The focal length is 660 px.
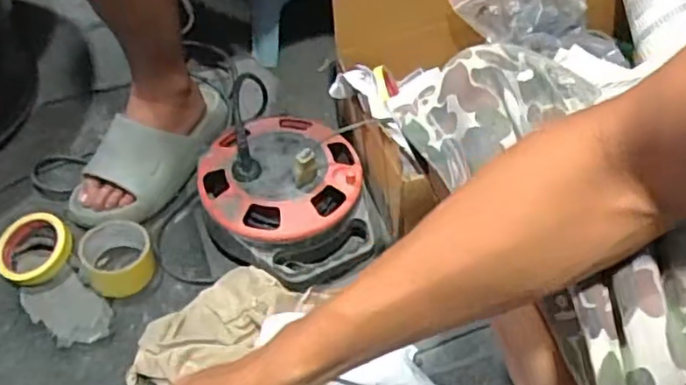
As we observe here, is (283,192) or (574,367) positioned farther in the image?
(283,192)

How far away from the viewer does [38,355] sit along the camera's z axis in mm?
771

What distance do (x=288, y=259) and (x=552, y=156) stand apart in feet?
1.608

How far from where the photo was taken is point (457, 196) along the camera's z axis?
14.39 inches

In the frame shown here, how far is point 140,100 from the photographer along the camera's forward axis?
0.881 metres

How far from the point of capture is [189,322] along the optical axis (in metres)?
0.767

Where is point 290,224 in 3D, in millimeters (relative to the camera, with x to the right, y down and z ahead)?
(-61, 38, 774)

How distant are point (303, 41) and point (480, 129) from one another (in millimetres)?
721

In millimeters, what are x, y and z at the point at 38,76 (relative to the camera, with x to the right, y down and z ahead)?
(-526, -200, 1135)

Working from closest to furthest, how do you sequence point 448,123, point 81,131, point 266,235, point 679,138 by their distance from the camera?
point 679,138 < point 448,123 < point 266,235 < point 81,131

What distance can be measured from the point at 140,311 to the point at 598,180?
2.036 ft

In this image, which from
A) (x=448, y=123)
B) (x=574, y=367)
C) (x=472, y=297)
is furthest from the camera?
(x=448, y=123)

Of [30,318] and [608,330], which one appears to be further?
[30,318]

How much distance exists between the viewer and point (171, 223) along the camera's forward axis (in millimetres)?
888

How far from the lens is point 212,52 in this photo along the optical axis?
3.470 feet

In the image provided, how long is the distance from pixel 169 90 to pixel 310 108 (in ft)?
0.819

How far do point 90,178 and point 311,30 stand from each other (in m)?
0.439

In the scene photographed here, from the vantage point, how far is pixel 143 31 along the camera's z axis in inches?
30.78

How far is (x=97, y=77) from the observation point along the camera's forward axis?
3.900 feet

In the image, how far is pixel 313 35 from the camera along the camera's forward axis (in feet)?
3.667

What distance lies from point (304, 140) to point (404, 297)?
0.495 meters

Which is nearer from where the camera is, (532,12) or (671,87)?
(671,87)

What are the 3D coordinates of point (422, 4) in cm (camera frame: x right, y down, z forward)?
(10.7, -25.4, 88.7)
